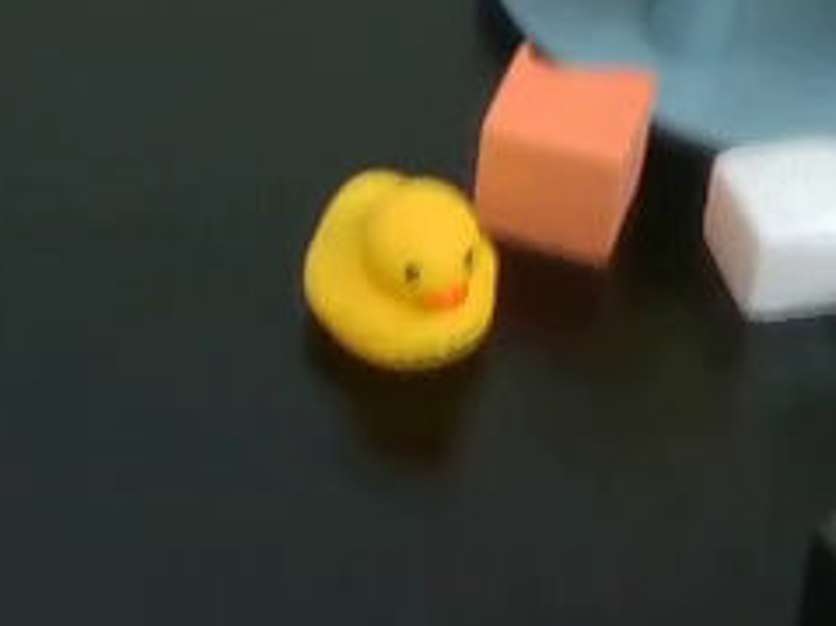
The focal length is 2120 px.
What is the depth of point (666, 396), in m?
0.51
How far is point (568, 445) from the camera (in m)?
0.50
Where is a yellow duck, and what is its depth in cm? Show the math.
Pixel: (404, 267)
Edges: (400, 176), (400, 368)
Size in pixels = 368 − 176 = 192 px
True size ≈ 4.7 cm
Distance from the camera = focal length × true size ÷ size in pixels = 2120 × 4.7 ÷ 192 = 51.9 cm
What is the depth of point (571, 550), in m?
0.48
